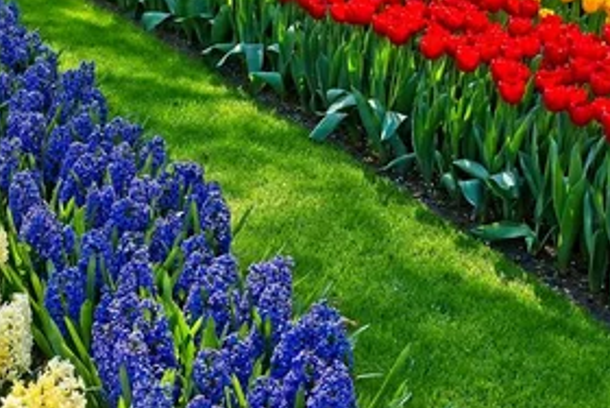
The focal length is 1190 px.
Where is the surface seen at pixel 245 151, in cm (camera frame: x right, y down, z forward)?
(-29, -26, 582)

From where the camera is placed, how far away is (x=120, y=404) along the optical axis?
2923 mm

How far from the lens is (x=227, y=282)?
3416 millimetres

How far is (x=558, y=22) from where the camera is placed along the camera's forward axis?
5.66m

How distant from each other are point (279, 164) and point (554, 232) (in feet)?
4.48

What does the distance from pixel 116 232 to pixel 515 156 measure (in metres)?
1.84

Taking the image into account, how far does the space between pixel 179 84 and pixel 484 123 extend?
7.38 ft

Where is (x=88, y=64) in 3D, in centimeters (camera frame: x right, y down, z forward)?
(-94, -61, 513)

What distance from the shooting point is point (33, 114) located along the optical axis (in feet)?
14.7

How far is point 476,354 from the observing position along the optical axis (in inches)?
168

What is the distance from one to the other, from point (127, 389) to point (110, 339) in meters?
0.19

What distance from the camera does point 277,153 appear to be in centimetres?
579

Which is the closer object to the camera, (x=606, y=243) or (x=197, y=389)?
(x=197, y=389)

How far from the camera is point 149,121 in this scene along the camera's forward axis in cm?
614

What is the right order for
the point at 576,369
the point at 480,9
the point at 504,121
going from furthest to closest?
the point at 480,9, the point at 504,121, the point at 576,369

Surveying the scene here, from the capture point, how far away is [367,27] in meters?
5.99

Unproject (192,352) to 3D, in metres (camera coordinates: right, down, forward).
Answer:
(-0.29, 0.39, 3.09)

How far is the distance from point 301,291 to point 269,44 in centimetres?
221

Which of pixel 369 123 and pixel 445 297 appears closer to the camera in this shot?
pixel 445 297

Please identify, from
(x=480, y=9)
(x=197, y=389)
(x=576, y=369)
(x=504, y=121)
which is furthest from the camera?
(x=480, y=9)

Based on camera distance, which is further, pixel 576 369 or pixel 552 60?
pixel 552 60

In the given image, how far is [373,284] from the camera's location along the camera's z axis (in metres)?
4.69

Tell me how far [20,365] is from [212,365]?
55 centimetres
